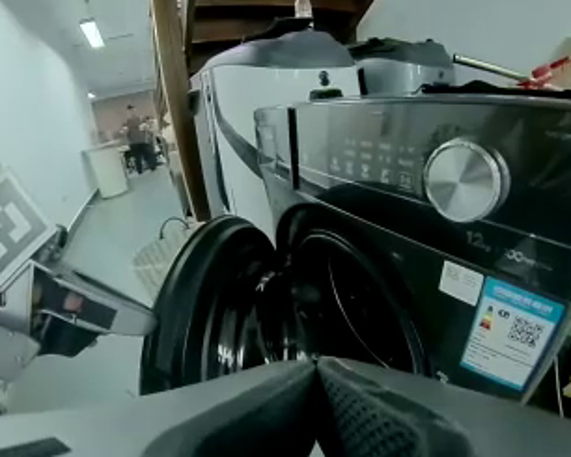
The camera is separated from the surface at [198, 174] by 181.8 cm.
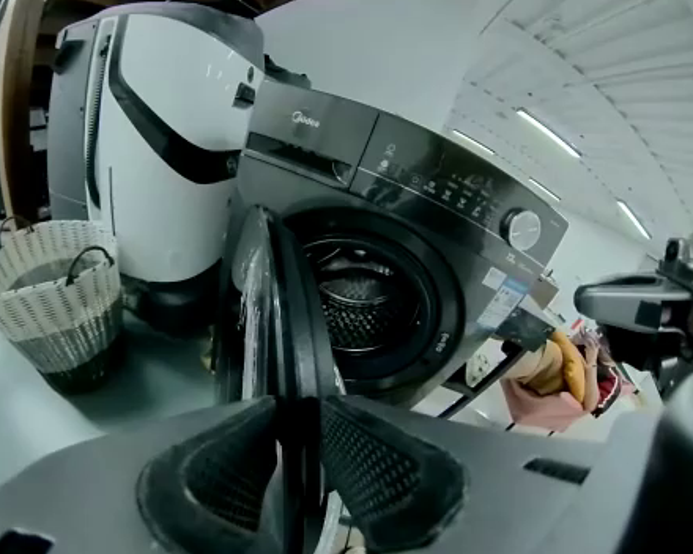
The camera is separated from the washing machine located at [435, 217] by 37.1 cm.
